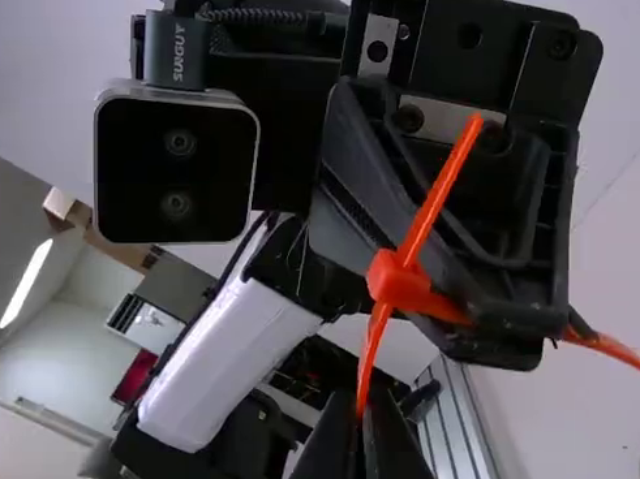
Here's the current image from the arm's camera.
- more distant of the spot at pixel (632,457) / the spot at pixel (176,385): the spot at pixel (632,457)
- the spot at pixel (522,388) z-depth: 77.4 centimeters
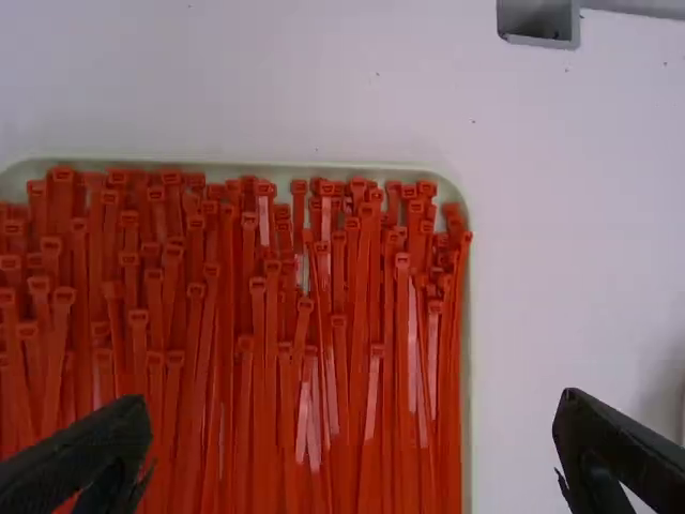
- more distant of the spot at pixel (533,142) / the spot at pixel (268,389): the spot at pixel (533,142)
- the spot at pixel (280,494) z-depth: 23.8 centimeters
